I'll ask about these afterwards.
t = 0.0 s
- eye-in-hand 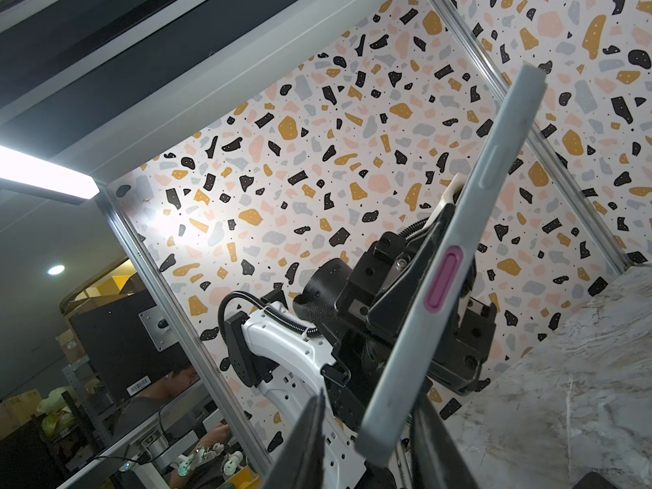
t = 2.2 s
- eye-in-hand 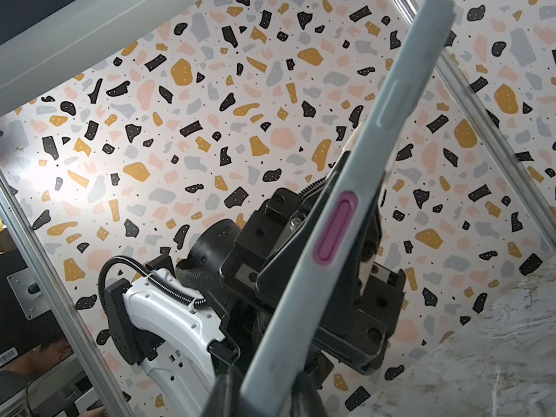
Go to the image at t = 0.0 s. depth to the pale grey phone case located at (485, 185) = 10.4cm
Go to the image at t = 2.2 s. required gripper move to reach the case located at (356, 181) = right: 2.7cm, up: 4.4cm, forward: 2.8cm
